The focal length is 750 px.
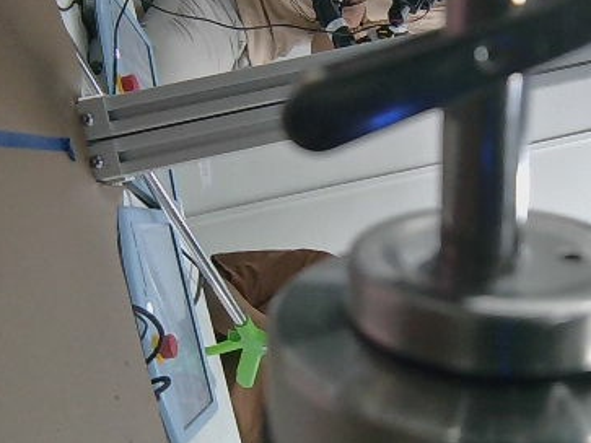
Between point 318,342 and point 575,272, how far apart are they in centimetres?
6.6

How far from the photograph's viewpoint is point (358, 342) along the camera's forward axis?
0.181 meters

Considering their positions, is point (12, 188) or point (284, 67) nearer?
point (12, 188)

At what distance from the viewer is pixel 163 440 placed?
0.637 metres

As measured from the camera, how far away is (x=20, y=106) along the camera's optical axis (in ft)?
1.684

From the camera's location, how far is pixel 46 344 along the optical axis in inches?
18.68

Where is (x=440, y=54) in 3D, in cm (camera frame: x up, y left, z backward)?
(3.6, -3.1, -16.0)

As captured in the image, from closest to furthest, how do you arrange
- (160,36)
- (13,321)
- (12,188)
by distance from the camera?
(13,321) → (12,188) → (160,36)

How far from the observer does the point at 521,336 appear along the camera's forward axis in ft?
0.517

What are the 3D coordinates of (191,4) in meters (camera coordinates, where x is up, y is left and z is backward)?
(0.429, 0.203, -1.531)

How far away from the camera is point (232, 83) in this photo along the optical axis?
1.935 ft

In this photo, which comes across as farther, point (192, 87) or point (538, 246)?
point (192, 87)

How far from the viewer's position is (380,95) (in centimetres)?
16.0

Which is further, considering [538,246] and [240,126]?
[240,126]

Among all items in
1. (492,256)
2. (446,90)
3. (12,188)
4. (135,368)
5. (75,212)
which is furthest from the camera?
(135,368)

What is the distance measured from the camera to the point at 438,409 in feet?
0.514

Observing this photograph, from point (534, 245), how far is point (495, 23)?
0.067 metres

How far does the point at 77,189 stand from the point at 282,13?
1.174 metres

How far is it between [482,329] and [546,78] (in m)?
0.463

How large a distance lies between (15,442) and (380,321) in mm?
303

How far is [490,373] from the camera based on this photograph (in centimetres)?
16.1

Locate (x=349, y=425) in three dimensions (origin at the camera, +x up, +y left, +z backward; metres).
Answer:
(-0.045, -0.012, -0.164)

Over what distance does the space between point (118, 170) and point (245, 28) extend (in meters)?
1.102
